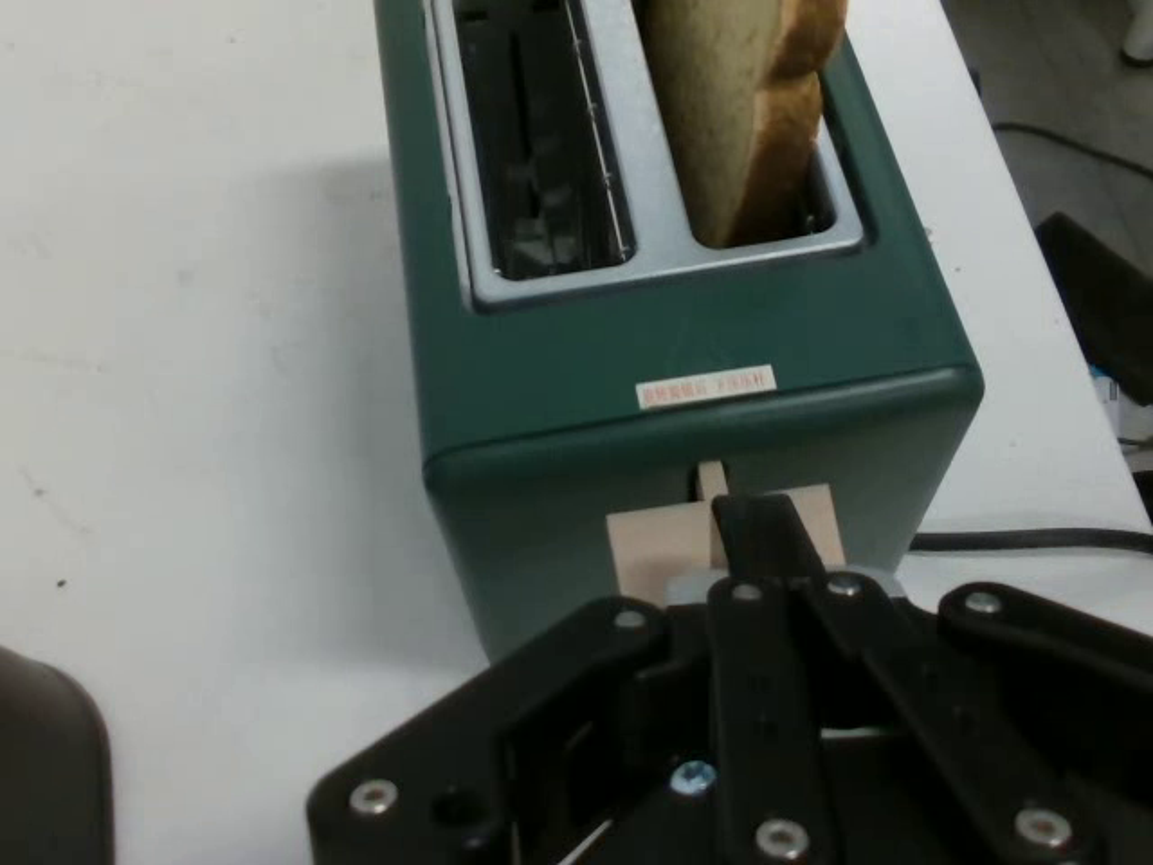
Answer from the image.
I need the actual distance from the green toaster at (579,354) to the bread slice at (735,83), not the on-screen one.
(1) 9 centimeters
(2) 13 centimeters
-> 1
